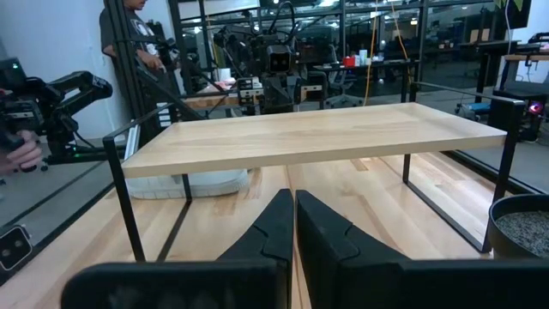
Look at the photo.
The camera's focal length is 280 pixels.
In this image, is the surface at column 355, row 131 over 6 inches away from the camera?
Yes.
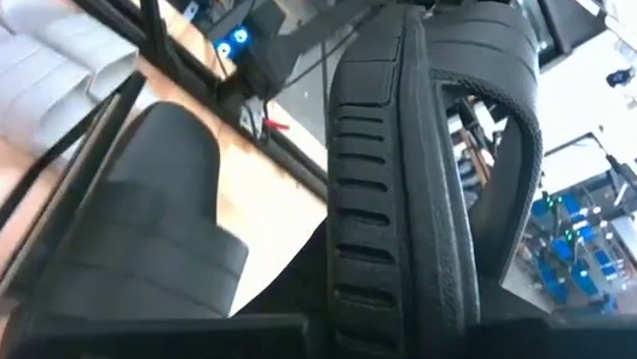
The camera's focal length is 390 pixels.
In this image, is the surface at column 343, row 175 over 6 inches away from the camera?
No.
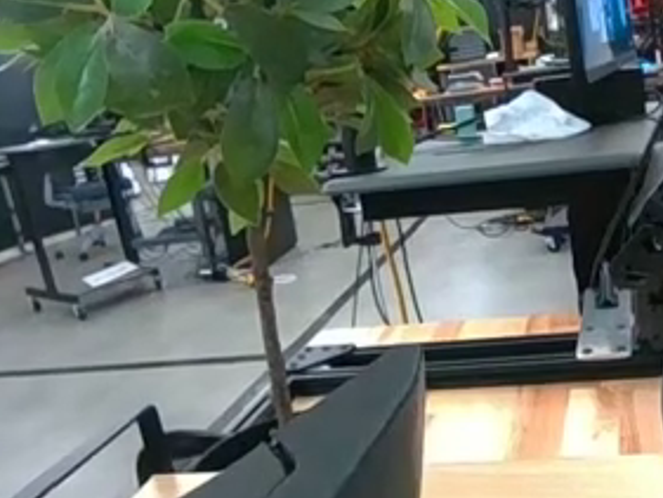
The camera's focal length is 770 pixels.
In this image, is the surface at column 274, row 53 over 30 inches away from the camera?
No.
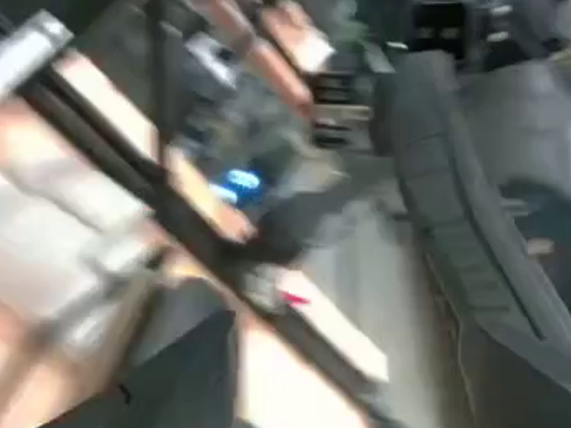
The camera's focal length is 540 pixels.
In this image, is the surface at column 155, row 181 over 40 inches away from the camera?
No.
